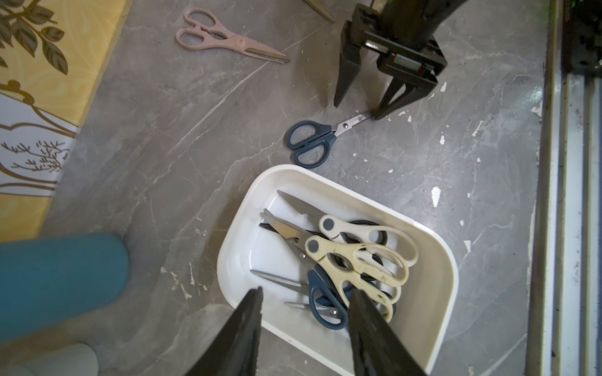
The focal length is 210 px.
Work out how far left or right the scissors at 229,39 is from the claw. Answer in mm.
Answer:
left 123 mm
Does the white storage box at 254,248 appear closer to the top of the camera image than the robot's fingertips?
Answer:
yes
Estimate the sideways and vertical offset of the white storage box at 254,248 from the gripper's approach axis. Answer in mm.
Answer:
left 68 mm, down 123 mm
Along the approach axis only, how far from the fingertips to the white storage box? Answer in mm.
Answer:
about 161 mm
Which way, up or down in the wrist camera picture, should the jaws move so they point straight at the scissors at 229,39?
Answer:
up
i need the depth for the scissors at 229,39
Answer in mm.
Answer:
about 352 mm
